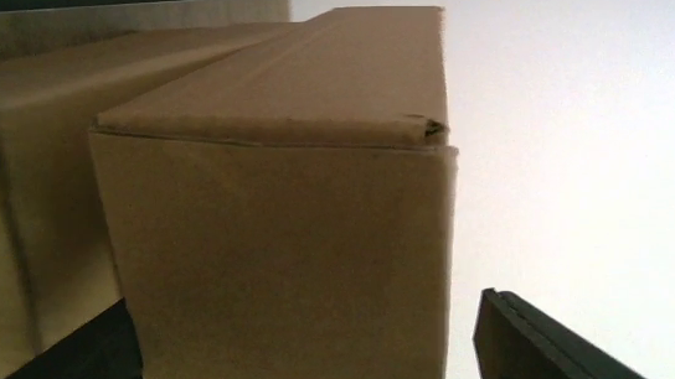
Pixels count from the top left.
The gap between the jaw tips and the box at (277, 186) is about 4.1 cm.
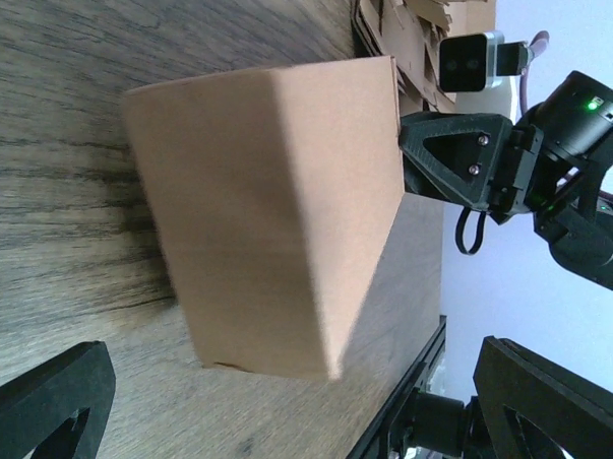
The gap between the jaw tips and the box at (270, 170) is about 5.0 cm.
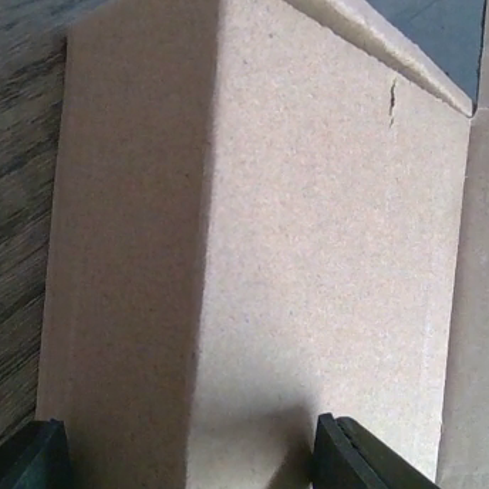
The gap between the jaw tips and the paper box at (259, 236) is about 4.1 cm.
